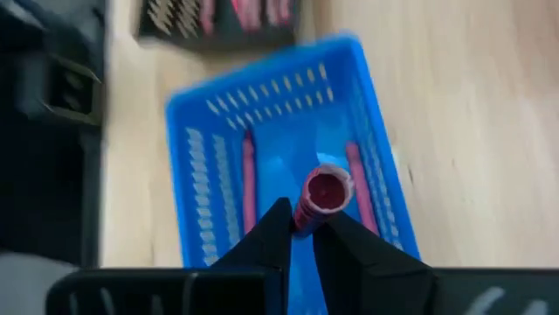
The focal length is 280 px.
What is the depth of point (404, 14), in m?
0.186
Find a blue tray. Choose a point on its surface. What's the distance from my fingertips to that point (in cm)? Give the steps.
Where the fingertips would meet: at (305, 208), depth ≈ 10.9 cm
Blue tray: at (218, 131), depth ≈ 19.5 cm
Forward = object depth - fingertip depth = 19.5 - 10.9 = 8.6 cm
Right of the fingertips ≈ -5.1 cm
Down from the fingertips ≈ -3.8 cm
Total distance = √(forward² + right² + down²) = √(8.6² + (-5.1)² + (-3.8)²) = 10.7 cm
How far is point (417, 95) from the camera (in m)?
0.177
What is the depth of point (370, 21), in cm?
19.3
